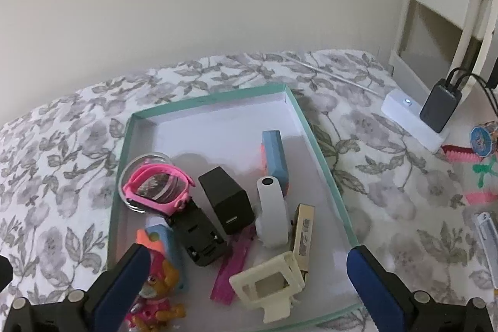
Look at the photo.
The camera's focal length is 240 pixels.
Q1. Please estimate how far the black charger cube @ x=228, y=198 lies from the pink watch @ x=145, y=171. [m] Round it.
A1. 0.09

Q2. Estimate the black charger cube @ x=228, y=198's real width, not how big it looks in the image. [m] Round it.
A2. 0.03

Q3. Tell me the distance from the camera to the pink watch. [m] Round it.
A3. 0.22

